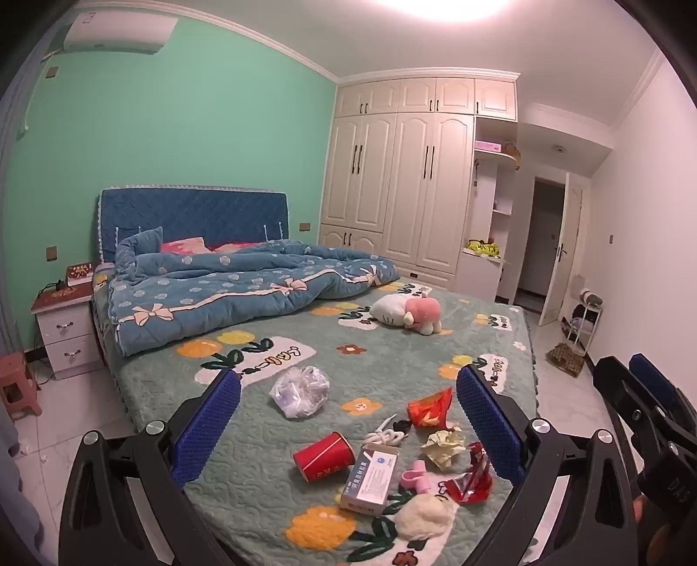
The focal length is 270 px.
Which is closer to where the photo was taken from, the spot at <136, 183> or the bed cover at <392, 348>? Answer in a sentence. The bed cover at <392, 348> is the nearer one.
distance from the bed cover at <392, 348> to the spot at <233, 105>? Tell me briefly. Just about 228 centimetres.
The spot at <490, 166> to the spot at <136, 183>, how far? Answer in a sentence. The distance is about 302 centimetres.
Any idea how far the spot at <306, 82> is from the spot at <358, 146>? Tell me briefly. ~96 centimetres
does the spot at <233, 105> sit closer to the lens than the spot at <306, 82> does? Yes
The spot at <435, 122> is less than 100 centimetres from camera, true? No
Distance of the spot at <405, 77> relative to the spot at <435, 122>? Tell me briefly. About 68 centimetres, straight-line.
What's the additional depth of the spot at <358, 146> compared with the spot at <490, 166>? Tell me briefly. By about 44 centimetres.
